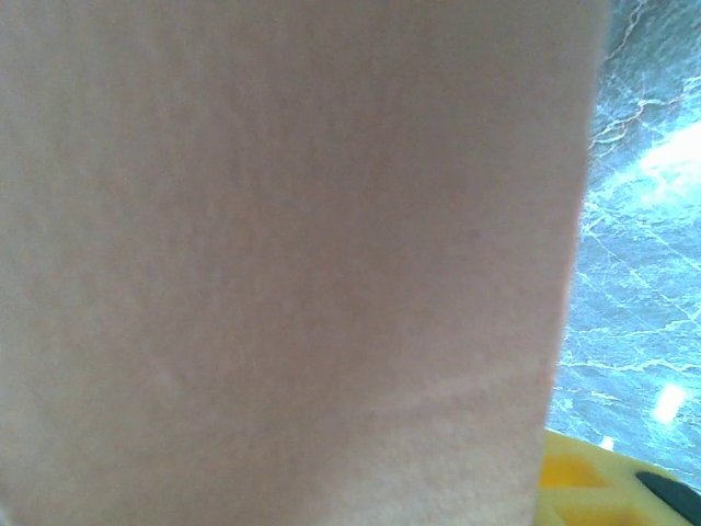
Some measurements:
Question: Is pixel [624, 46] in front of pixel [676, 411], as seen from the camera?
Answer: Yes

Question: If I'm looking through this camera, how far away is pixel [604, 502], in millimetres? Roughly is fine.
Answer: 57 mm.

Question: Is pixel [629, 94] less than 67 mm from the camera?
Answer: No

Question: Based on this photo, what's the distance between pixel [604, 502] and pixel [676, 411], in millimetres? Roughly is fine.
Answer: Roughly 163 mm in a straight line.

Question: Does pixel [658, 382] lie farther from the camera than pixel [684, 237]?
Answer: Yes

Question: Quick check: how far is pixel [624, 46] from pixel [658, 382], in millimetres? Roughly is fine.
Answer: Just about 141 mm.

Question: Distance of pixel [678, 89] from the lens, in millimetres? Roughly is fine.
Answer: Maybe 91 mm.

